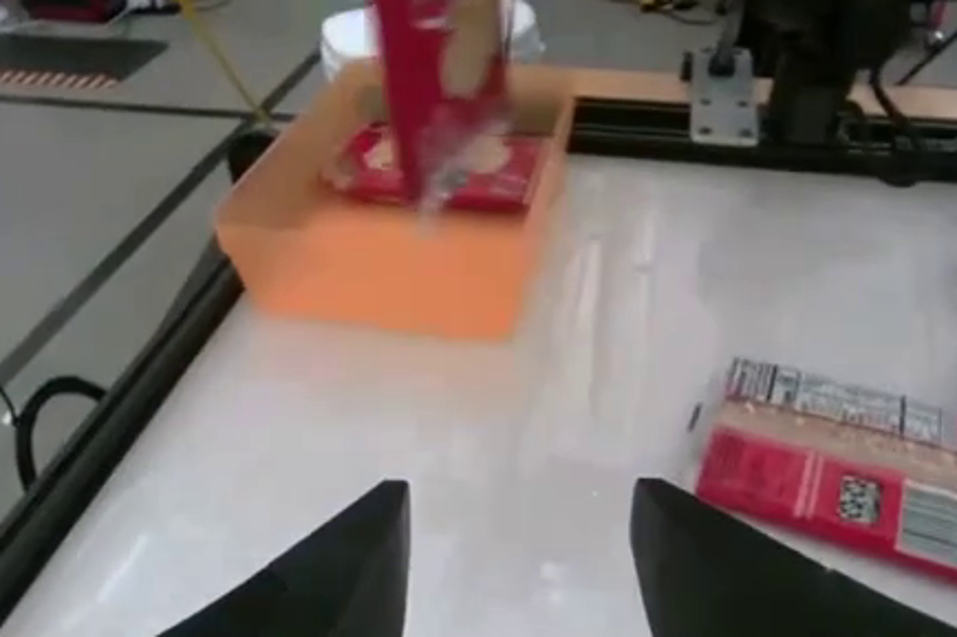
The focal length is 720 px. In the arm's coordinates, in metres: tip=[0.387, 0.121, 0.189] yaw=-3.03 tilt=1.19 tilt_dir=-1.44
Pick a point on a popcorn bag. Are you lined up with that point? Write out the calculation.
Popcorn bag: at (845, 463)
Where the gripper would land if lowered straight down: below the image
Gap right in the image ≈ 0.162 m
Gap up in the image ≈ 0.158 m
Image right, in the arm's axes = (cos(yaw), sin(yaw)) = (cos(-3.03), sin(-3.03)) = (-0.994, -0.111)
Image up, in the arm's axes = (-sin(yaw), cos(yaw)) = (0.111, -0.994)
Move = gap right · image right + gap up · image up = 0.162 · (-0.994, -0.111) + 0.158 · (0.111, -0.994) = (-0.143, -0.175) m
Target = tip + move = (0.387, 0.121) + (-0.143, -0.175) = (0.244, -0.054) m
Distance to move = √((-0.143)² + (-0.175)²) = 0.226 m
Lined up (within 0.02 m)? 0.226 ≥ 0.02, so no
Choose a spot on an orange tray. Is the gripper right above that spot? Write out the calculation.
Orange tray: at (342, 258)
Where the gripper would land if lowered straight down: below the image
Gap right in the image ≈ -0.082 m
Gap up in the image ≈ 0.284 m
Image right, in the arm's axes = (cos(yaw), sin(yaw)) = (cos(-3.03), sin(-3.03)) = (-0.994, -0.111)
Image up, in the arm's axes = (-sin(yaw), cos(yaw)) = (0.111, -0.994)
Move = gap right · image right + gap up · image up = -0.082 · (-0.994, -0.111) + 0.284 · (0.111, -0.994) = (0.113, -0.273) m
Target = tip + move = (0.387, 0.121) + (0.113, -0.273) = (0.500, -0.152) m
Distance to move = √(0.113² + (-0.273)²) = 0.295 m
Lined up (within 0.02 m)? 0.295 ≥ 0.02, so no
